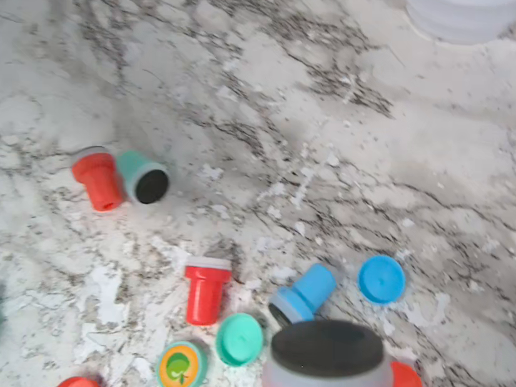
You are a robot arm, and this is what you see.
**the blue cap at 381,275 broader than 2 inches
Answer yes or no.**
No.

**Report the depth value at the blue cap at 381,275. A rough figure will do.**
24 centimetres or so.

